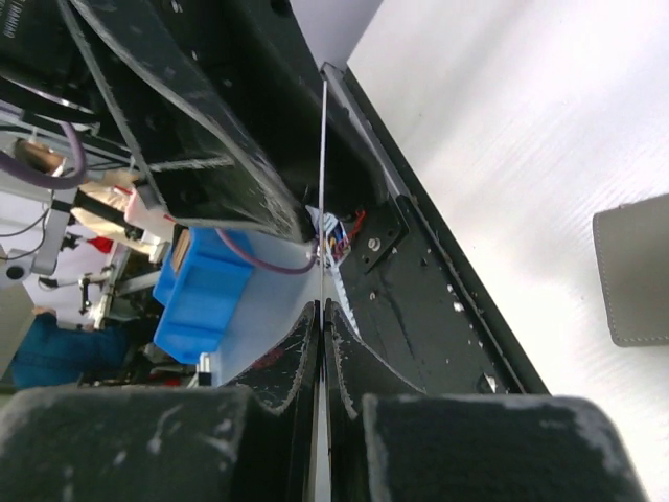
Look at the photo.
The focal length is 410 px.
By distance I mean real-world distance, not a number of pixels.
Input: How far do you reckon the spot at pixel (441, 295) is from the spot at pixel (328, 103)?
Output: Around 9.5 inches.
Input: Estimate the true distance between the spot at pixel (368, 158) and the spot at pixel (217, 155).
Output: Around 2.0 inches.
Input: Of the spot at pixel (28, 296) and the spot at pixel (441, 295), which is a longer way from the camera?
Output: The spot at pixel (28, 296).
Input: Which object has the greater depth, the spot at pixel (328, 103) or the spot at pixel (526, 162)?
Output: The spot at pixel (526, 162).
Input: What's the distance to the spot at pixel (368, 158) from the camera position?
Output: Around 5.3 inches.
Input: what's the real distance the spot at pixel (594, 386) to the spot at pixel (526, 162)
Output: Around 6.4 inches.
